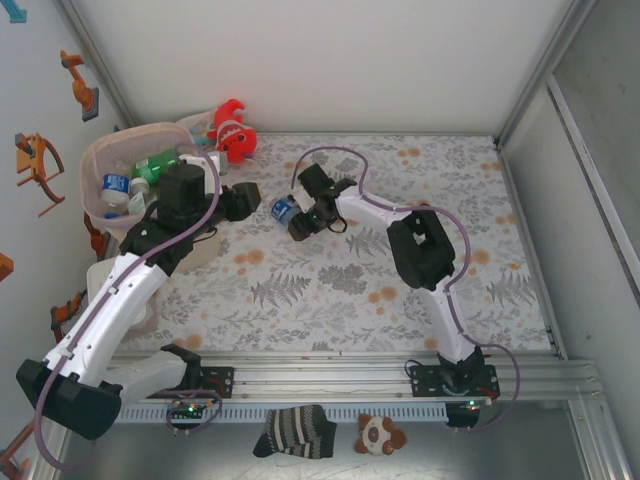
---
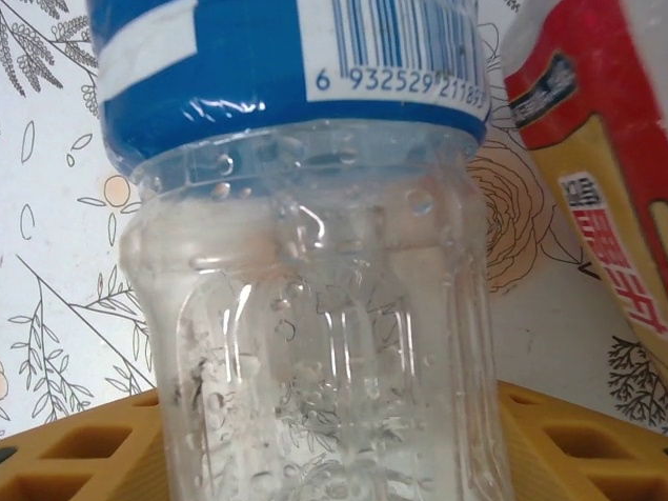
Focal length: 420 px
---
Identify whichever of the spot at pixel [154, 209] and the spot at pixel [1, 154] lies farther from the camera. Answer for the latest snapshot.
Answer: The spot at pixel [1, 154]
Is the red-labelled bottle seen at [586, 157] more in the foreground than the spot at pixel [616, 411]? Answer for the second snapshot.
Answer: Yes
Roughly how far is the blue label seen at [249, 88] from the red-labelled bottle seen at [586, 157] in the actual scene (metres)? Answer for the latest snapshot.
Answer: 0.050 m
